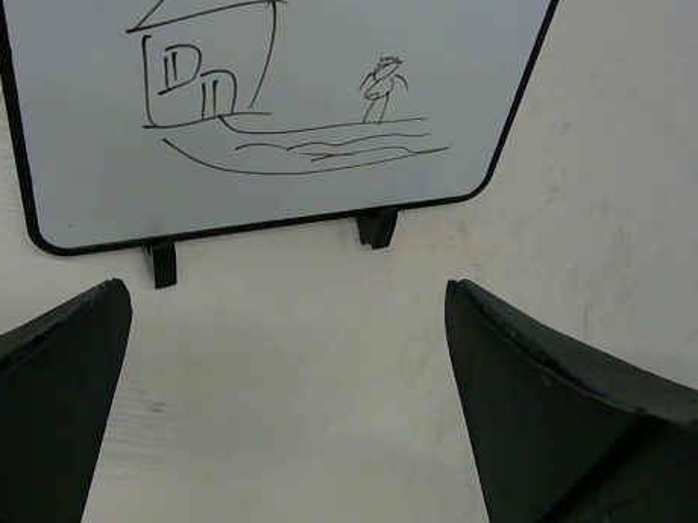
If you had to nudge the drawing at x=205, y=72 into the gripper's reach, which direction, left or right, in the camera frame would you nudge it?
[A] right
[B] left
A
Would the drawing be on the left or right hand side of a person facing the camera head-on?
[A] right
[B] left
A
